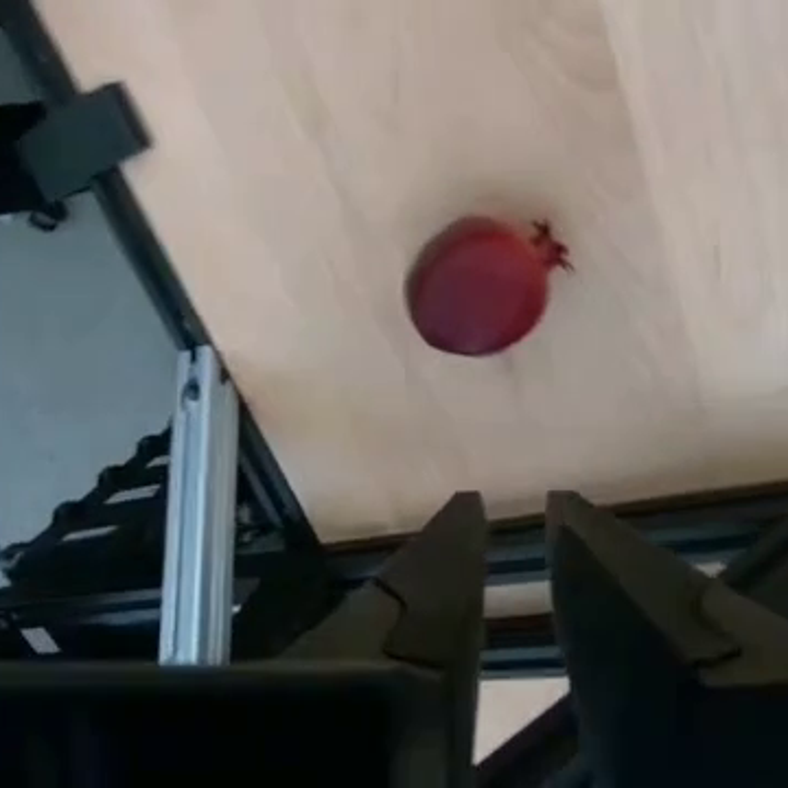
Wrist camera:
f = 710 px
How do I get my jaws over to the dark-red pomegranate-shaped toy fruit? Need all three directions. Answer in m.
left by 0.001 m, up by 0.013 m, forward by 0.117 m
